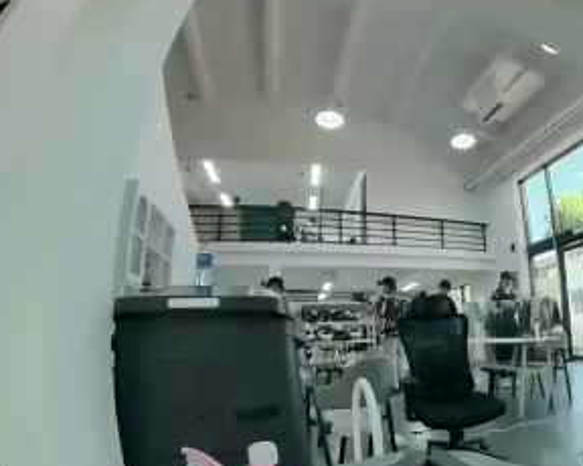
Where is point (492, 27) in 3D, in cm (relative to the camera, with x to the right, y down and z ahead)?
(262.0, -334.9, 369.0)

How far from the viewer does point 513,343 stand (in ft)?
7.770

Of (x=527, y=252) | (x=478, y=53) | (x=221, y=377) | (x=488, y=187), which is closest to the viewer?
(x=221, y=377)

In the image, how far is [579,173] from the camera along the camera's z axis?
3964mm

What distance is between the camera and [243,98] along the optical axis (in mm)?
6439

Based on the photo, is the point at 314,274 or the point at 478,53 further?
the point at 314,274

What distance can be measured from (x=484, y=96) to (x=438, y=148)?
217.2 cm

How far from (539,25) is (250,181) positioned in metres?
5.857

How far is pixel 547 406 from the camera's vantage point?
73.85 inches

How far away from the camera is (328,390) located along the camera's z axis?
1410 mm

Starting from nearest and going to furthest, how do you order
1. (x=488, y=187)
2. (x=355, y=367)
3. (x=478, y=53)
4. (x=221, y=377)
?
(x=221, y=377)
(x=355, y=367)
(x=478, y=53)
(x=488, y=187)

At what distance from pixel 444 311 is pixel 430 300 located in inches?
4.86

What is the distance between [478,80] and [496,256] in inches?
153.61

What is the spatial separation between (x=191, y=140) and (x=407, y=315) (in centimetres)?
578.4

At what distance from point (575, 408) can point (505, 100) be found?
16.406 ft

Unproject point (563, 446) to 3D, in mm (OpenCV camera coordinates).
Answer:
(1703, 1435, 1135)

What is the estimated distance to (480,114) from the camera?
4.665 meters

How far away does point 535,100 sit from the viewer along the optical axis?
4427 millimetres

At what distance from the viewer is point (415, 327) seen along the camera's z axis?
1.807 meters

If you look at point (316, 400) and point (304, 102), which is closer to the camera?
point (316, 400)

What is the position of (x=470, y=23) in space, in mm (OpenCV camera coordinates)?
(2295, -3360, 3811)

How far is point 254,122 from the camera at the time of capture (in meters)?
6.443

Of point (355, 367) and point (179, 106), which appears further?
point (179, 106)
